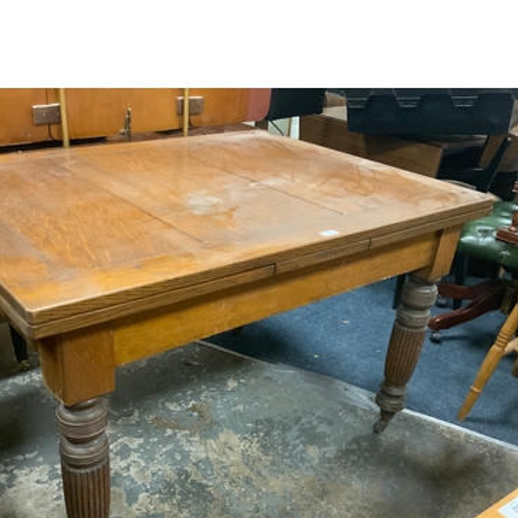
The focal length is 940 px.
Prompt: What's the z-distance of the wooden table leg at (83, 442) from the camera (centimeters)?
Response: 209.4 centimeters

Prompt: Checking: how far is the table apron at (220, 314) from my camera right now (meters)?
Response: 2.156 meters

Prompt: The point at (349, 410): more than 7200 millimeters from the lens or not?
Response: no

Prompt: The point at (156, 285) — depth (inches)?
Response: 76.7 inches

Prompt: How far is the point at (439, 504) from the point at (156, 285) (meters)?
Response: 1.261 meters

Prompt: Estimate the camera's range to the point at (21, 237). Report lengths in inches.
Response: 82.3 inches

